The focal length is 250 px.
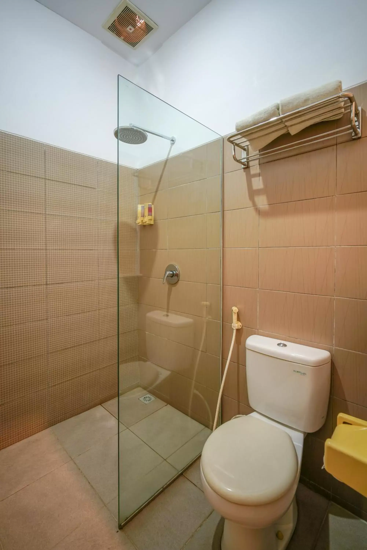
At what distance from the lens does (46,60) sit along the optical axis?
5.37 feet

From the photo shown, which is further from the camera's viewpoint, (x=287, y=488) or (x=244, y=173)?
(x=244, y=173)

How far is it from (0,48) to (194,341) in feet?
6.78

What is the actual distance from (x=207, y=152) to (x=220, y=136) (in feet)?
0.47

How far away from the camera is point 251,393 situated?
135 cm

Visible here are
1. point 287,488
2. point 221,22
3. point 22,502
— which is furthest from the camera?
point 221,22

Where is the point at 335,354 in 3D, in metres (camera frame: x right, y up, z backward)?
(0.73, -0.38, -1.20)

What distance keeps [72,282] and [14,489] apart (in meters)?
1.19

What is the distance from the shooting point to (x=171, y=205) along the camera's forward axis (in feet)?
4.70

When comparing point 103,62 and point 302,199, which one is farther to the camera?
point 103,62

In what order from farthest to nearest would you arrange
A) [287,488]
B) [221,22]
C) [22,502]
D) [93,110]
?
[93,110]
[221,22]
[22,502]
[287,488]

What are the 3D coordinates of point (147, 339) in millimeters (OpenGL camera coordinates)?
(-194, -348, -1357)

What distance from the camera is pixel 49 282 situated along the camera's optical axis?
1714 mm

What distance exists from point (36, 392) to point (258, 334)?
59.6 inches

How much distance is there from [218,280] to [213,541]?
1.23 meters

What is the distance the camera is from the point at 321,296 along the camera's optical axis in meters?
1.23

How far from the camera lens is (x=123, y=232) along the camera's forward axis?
4.01 feet

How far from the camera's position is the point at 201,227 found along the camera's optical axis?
153cm

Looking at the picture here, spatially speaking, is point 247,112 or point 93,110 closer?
point 247,112

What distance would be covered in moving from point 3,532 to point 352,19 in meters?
2.74

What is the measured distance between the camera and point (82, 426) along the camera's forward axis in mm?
1796

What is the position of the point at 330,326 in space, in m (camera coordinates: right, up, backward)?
(0.71, -0.25, -1.21)

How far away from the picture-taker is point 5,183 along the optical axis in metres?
1.51
